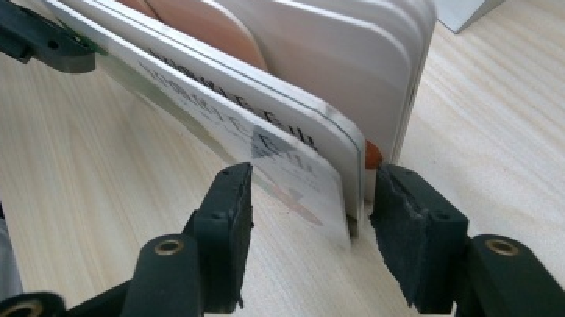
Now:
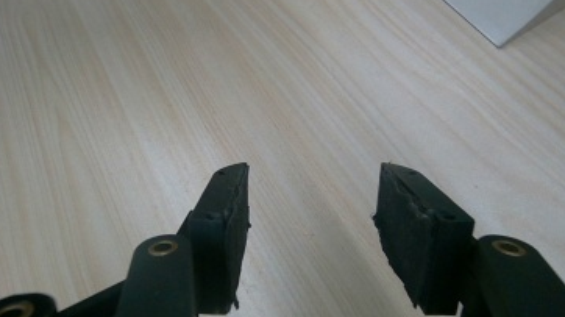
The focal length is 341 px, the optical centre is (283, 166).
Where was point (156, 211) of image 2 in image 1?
[153, 200]
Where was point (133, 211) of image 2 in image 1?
[133, 201]
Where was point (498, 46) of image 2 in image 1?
[455, 31]
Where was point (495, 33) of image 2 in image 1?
[452, 20]
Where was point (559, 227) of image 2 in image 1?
[510, 194]
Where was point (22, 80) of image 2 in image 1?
[38, 94]
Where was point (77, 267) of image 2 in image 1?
[87, 252]
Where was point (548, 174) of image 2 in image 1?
[500, 146]
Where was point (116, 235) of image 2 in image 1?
[119, 222]
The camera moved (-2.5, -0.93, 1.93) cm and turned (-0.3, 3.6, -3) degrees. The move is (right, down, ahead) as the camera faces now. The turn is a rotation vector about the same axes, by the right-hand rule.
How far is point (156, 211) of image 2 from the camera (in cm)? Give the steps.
Match in image 1: (153, 200)
Lens distortion: small
Corrected for the turn = (153, 200) rotated by (0.3, -3.6, 3) degrees = (126, 191)
Disparity in x = 126 - 156 = -30 px
Pixels from centre = 126 - 283 = -157 px
Depth = (focal length * move right - pixels from centre * move ahead) / disparity = (341 * (-2.5) - (-157) * 1.93) / (-30) = (-852.5 - (-303.01)) / (-30) = -549.49 / (-30) = 18.3 cm
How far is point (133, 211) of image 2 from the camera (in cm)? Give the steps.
Match in image 1: (133, 201)
Lens distortion: small
Corrected for the turn = (133, 201) rotated by (0.3, -3.6, 3) degrees = (105, 192)
Disparity in x = 105 - 133 = -28 px
Pixels from centre = 105 - 283 = -178 px
Depth = (focal length * move right - pixels from centre * move ahead) / disparity = (341 * (-2.5) - (-178) * 1.93) / (-28) = (-852.5 - (-343.54)) / (-28) = -508.96 / (-28) = 18.2 cm
